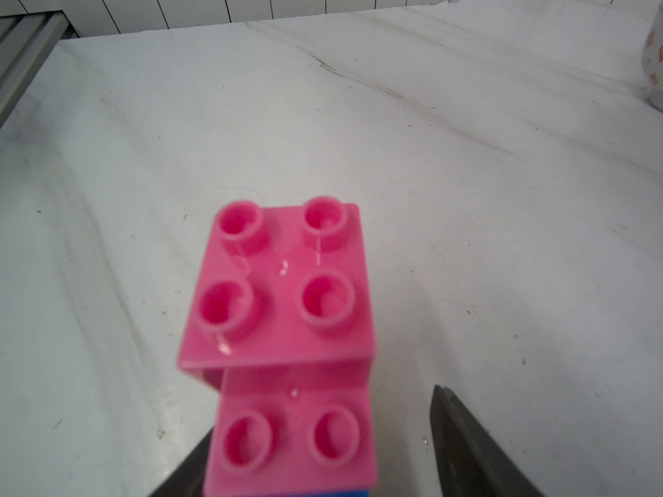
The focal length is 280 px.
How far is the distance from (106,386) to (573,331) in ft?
0.665

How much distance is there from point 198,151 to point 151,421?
15.5 centimetres

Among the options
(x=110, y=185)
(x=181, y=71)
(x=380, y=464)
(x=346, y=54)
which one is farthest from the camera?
(x=346, y=54)

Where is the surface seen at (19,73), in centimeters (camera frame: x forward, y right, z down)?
(26.0, -27.5, -14.5)

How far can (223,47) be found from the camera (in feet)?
0.976

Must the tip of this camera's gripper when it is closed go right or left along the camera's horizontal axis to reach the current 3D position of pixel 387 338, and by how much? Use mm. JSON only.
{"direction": "right", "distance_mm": 20}

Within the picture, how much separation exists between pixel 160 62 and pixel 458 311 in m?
0.334

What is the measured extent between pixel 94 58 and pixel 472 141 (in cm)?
36.0

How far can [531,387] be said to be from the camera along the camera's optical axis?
0.111 metres

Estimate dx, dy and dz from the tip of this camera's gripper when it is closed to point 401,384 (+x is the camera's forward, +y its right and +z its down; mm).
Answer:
(18, 24, 2)

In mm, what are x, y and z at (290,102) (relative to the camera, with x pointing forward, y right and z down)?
(236, -33, -114)

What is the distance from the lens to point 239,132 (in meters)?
0.211

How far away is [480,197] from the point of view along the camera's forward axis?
17.1 centimetres

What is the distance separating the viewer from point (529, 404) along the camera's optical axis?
0.108 meters

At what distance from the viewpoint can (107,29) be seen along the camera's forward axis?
364 mm

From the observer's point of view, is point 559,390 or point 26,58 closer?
point 559,390

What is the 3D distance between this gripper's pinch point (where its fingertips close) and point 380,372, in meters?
0.026

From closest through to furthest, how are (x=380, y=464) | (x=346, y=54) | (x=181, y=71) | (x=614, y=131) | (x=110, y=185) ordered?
(x=380, y=464) → (x=110, y=185) → (x=614, y=131) → (x=181, y=71) → (x=346, y=54)

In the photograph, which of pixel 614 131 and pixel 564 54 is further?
pixel 564 54

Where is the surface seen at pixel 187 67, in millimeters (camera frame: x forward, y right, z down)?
(273, -137, -161)

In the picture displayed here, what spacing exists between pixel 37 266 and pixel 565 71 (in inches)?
17.29

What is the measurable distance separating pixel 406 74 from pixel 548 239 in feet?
0.635

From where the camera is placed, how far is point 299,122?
21.9cm

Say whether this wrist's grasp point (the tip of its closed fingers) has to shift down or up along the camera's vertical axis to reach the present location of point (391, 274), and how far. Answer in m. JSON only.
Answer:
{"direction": "up", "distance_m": 0.038}

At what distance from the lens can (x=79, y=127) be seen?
217mm

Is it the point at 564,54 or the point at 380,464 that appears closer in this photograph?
the point at 380,464

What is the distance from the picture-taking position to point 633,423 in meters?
0.103
